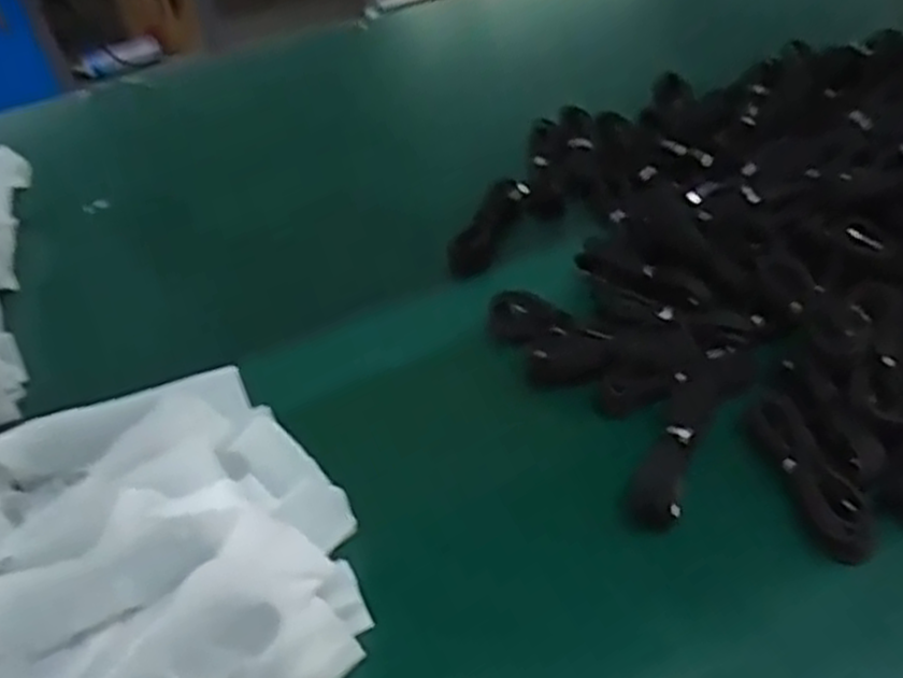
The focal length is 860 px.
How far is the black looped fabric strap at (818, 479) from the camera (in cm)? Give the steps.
Opposite edges: (753, 406), (870, 556)
Physical size ≈ 11.7 cm
Apparent size = sqrt((870 - 753)^2 + (556 - 406)^2) = 190 px
Distance from the camera = focal length * physical size / apparent size = 860 * 11.7 / 190 = 53.0 cm
